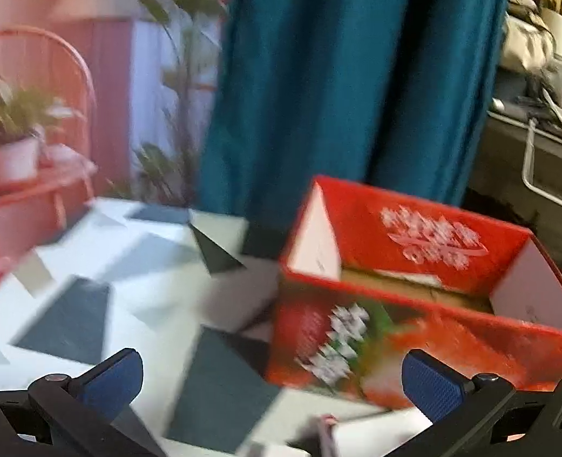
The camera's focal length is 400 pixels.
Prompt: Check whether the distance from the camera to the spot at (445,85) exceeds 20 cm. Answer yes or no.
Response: yes

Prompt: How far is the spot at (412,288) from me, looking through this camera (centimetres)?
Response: 52.5 cm or so.

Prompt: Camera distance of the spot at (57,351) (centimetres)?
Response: About 34.8 cm from the camera.

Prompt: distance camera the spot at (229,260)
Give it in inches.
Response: Depth: 21.4 in.

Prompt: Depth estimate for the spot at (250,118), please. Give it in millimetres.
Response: The spot at (250,118) sits about 556 mm away.

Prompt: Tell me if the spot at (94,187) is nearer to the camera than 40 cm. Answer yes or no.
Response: no

